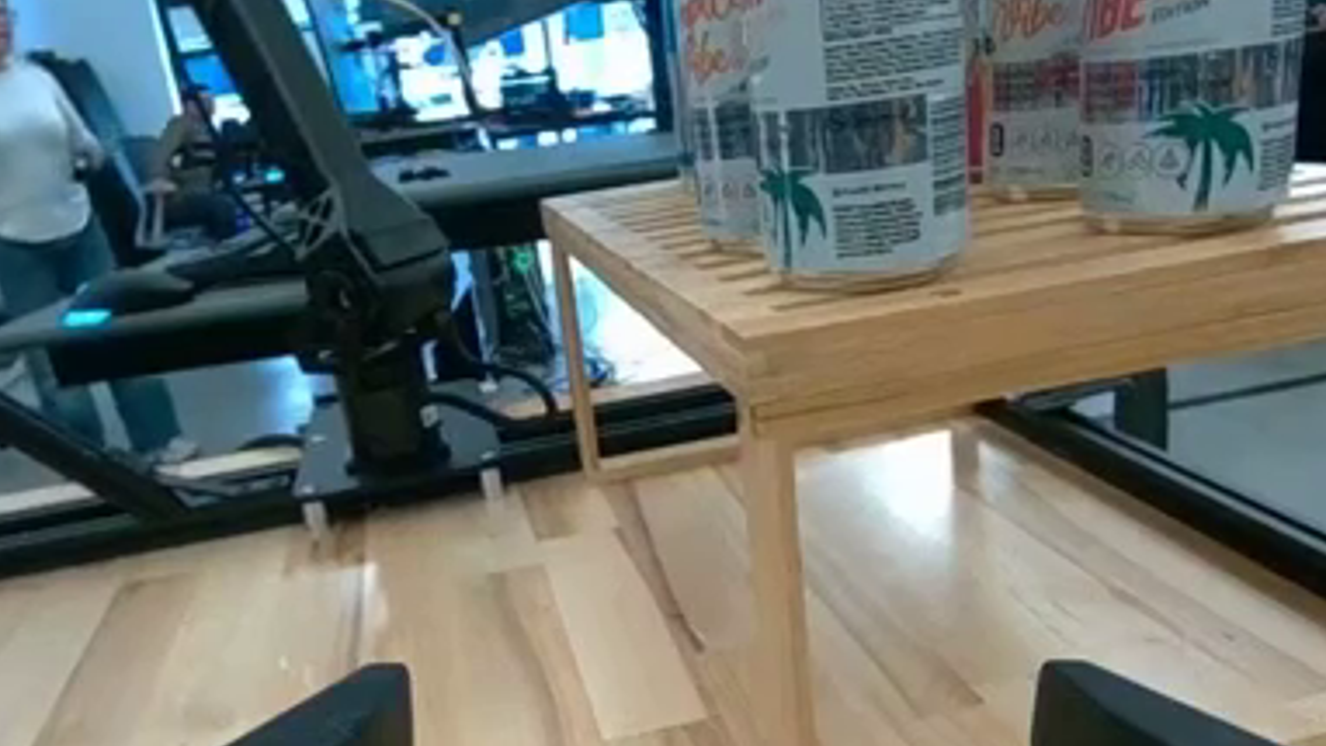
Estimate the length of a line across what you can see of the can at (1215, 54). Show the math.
True size ≈ 5.5 cm
Endpoints: (1083, 51), (1298, 57)
Size in the image = √((1298 - 1083)² + (57 - 51)²) = 215 px
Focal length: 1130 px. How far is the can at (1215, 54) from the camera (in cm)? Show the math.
Distance from the camera = focal length × true size / size in the image = 1130 × 5.5 / 215 = 28.9 cm
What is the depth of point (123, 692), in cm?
51.3
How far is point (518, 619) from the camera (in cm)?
52.6
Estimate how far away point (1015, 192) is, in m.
0.402
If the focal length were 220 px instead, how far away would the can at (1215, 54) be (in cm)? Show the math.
Distance from the camera = focal length × true size / size in the image = 220 × 5.5 / 215 = 5.6 cm
